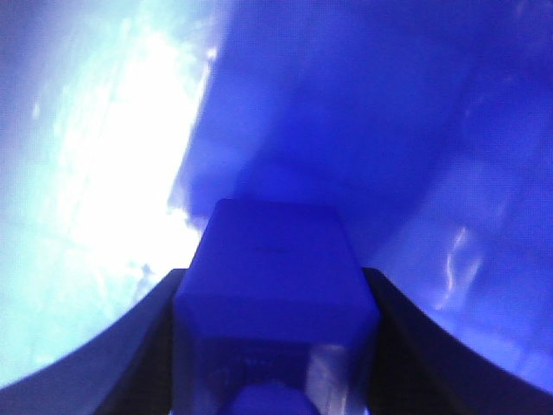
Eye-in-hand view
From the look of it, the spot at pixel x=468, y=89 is 17 centimetres from the camera.
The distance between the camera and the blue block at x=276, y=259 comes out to 10 centimetres.
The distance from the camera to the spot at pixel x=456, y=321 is 18 centimetres.
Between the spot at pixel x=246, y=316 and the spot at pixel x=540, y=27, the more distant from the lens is the spot at pixel x=540, y=27.
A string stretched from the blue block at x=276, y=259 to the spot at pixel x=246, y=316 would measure 2 centimetres.
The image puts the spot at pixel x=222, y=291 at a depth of 9 centimetres.
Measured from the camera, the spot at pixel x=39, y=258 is 19 centimetres away.
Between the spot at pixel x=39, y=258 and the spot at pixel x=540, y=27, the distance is 23 centimetres.
